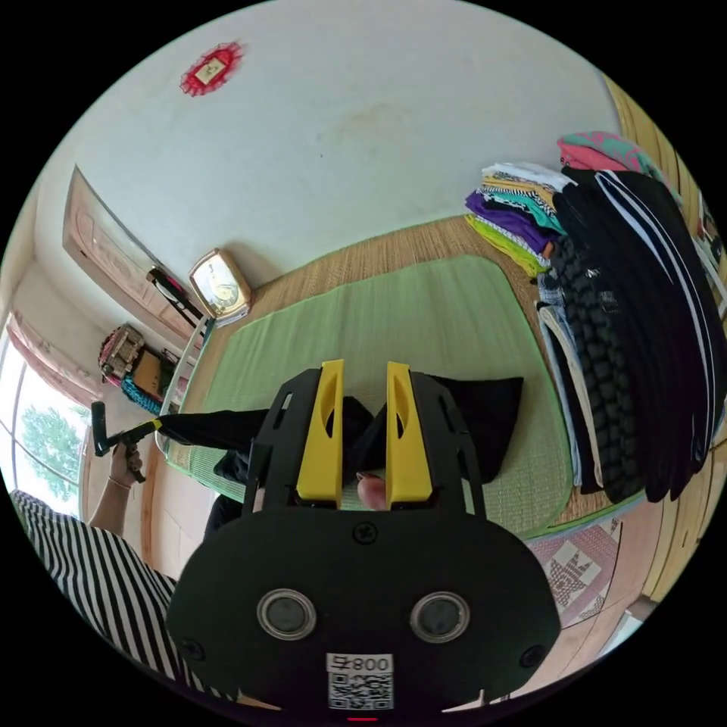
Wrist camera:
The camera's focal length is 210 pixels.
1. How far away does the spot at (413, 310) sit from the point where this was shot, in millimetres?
472
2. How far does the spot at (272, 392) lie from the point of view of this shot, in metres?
0.551
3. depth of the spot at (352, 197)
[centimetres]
56.4
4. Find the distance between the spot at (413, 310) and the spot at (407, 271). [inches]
5.8
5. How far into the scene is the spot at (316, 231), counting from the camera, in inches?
26.8
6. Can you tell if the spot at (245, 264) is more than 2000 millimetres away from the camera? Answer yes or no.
No.
